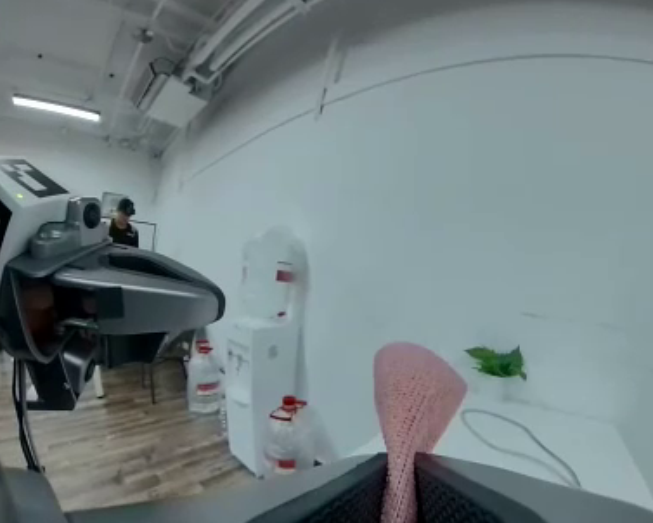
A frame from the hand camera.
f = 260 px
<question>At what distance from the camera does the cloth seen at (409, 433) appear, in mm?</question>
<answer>90 millimetres from the camera.</answer>
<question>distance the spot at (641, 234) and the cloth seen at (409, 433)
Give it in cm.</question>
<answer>About 101.7 centimetres apart.</answer>
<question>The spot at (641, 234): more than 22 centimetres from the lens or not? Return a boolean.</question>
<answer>True</answer>
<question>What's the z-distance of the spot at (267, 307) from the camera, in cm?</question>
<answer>Estimated at 140.8 centimetres.</answer>
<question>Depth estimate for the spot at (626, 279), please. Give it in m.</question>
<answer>Approximately 0.477 metres.</answer>
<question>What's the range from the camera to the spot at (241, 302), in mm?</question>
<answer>The depth is 1450 millimetres.</answer>
